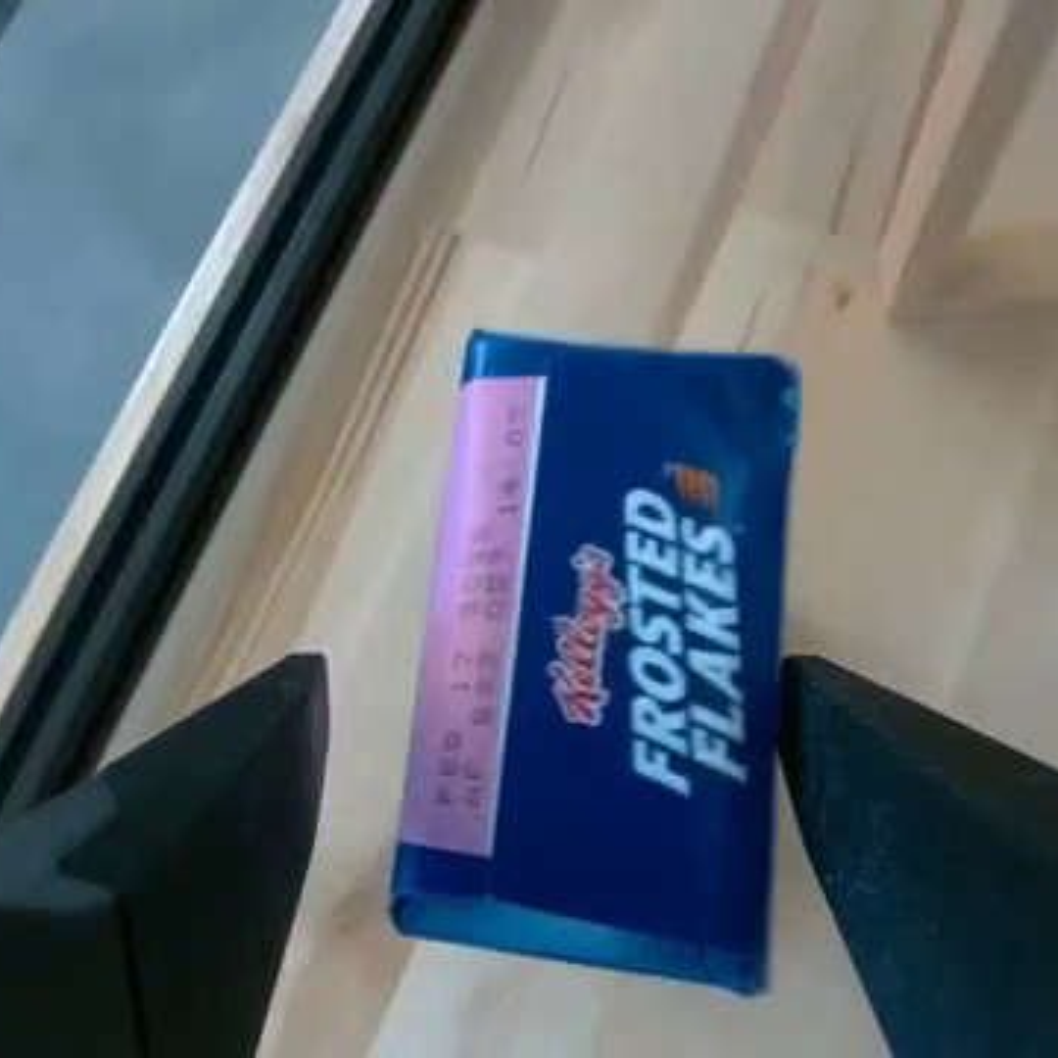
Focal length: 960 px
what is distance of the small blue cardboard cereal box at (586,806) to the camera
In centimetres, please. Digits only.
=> 10.0
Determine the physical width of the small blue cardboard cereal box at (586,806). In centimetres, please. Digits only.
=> 3.8
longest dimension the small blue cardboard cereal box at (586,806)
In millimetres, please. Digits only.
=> 67
